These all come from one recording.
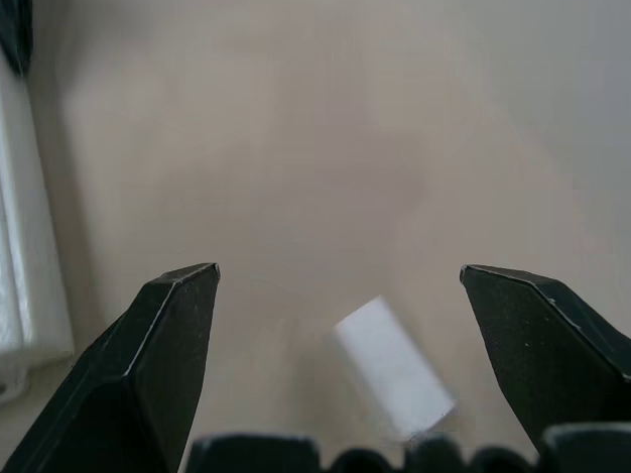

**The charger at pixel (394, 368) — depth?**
13.9 centimeters

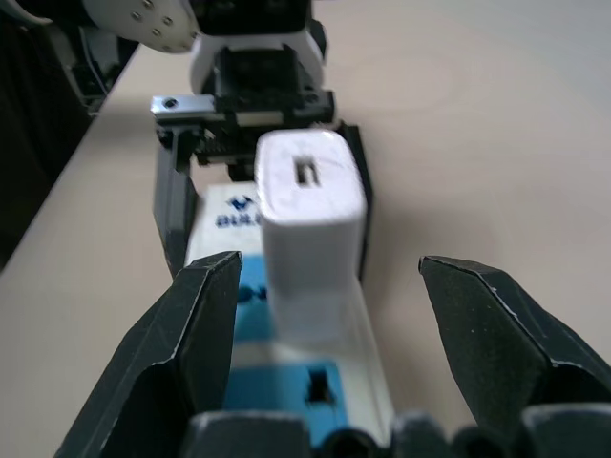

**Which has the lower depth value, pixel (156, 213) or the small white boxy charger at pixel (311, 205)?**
the small white boxy charger at pixel (311, 205)

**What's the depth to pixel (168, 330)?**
6.4 centimeters

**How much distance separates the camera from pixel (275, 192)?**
9.2 centimeters

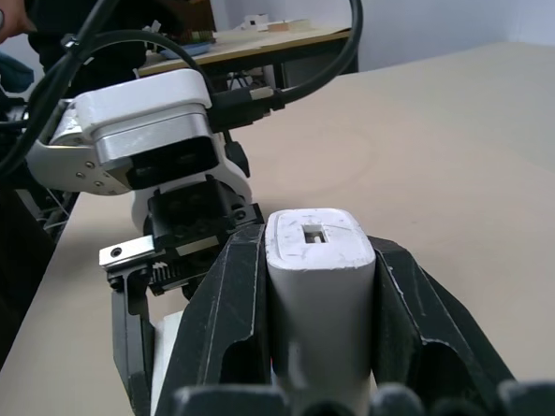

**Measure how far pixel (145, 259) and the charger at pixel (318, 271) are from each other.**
11.6 centimeters

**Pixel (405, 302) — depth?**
6.4 centimeters

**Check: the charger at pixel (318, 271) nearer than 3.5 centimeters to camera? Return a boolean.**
false

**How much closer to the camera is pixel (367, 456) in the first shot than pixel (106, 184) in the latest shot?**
16.7 centimeters

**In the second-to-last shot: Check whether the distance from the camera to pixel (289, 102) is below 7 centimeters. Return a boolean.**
false

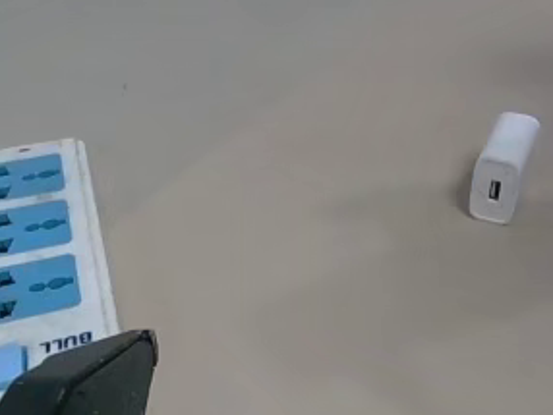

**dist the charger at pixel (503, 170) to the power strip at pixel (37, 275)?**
20.3 centimeters

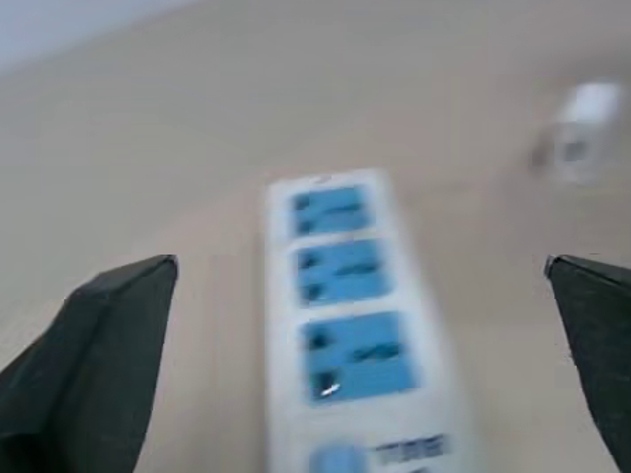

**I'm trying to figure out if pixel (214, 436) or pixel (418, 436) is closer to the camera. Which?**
pixel (418, 436)

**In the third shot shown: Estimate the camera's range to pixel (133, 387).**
12.6 centimeters

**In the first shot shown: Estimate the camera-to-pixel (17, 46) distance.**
18.3 centimeters

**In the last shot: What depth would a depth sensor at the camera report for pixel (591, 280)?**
8.8 centimeters

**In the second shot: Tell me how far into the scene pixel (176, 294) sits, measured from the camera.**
7.2 centimeters

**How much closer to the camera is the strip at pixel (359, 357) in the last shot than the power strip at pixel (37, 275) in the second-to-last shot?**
11.2 centimeters

